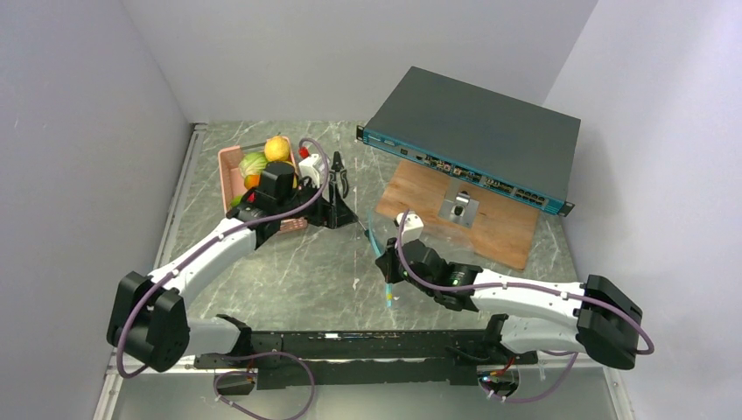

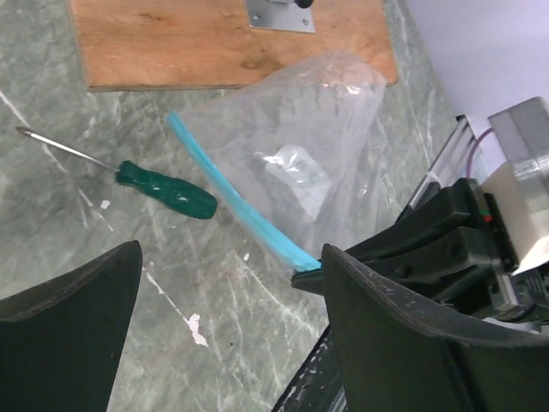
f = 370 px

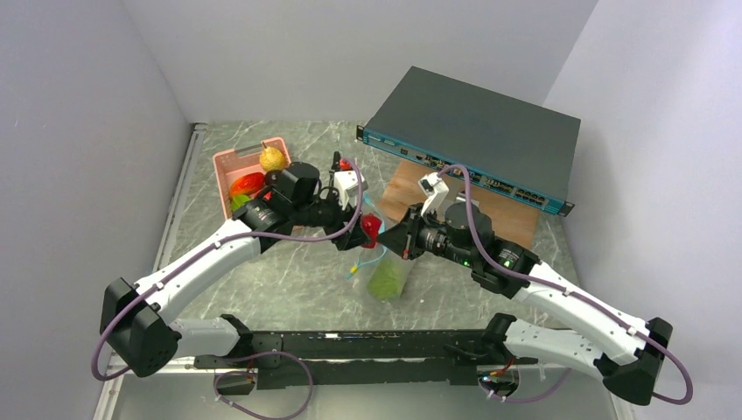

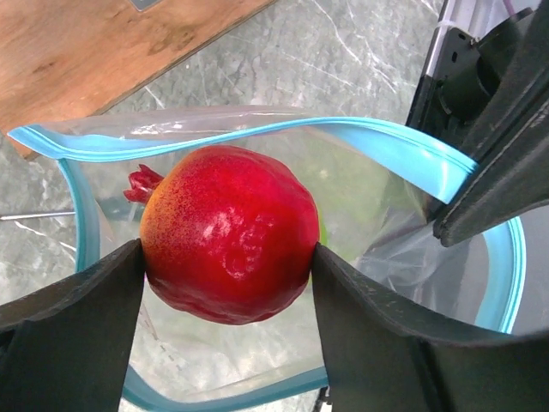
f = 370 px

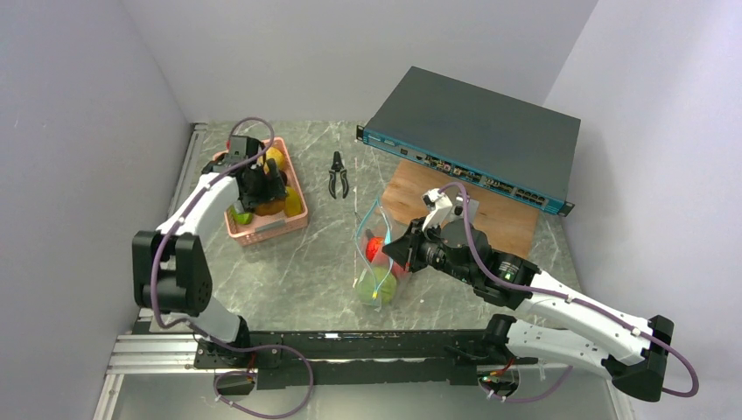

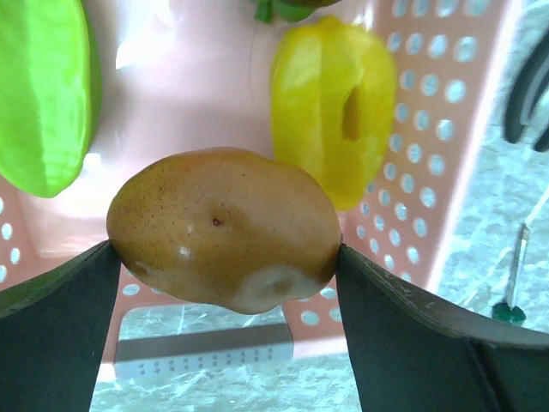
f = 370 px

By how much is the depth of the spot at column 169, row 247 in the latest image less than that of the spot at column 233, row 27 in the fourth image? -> 28.5 centimeters.
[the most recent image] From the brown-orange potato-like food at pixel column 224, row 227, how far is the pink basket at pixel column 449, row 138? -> 9.8 centimeters.
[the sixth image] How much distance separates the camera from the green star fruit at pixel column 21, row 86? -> 13.1 centimeters.
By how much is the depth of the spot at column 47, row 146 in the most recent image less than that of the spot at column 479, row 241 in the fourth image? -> 30.5 centimeters.
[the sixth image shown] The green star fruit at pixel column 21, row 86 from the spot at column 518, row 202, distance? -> 30.4 centimeters.
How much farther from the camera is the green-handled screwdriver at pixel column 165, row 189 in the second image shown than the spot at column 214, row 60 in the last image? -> 11.0 centimeters.
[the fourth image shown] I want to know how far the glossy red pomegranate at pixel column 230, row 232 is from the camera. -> 12.1 centimeters.
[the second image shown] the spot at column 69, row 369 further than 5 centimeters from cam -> Yes.
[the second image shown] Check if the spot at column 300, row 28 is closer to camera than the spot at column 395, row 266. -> No.
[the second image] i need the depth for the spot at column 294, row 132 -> 34.0 centimeters.
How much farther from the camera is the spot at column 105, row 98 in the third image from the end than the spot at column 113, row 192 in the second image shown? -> 4.7 centimeters.
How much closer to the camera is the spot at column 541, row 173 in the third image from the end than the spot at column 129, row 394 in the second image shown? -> 17.4 centimeters.
